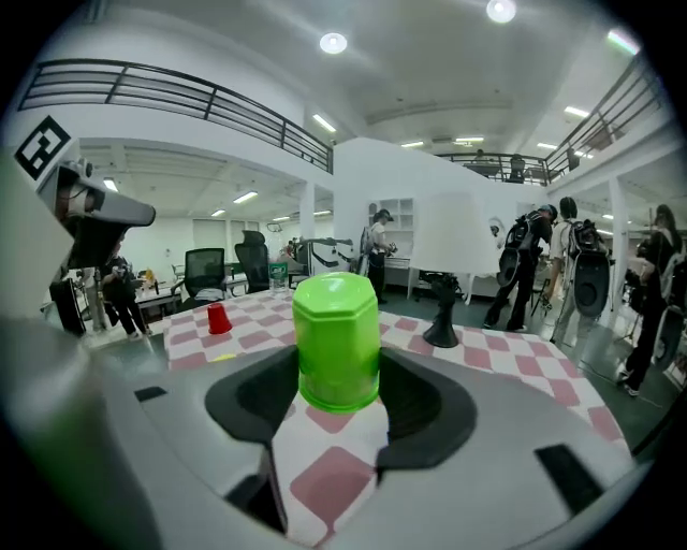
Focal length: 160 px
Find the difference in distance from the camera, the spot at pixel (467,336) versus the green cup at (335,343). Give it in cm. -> 30.1cm
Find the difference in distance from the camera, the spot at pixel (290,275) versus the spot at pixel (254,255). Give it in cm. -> 25.8cm
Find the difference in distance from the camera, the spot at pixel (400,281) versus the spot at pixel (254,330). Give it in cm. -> 295.0cm
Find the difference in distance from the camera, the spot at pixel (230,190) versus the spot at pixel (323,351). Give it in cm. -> 363.6cm
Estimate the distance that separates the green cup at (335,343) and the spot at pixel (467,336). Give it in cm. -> 49.9cm
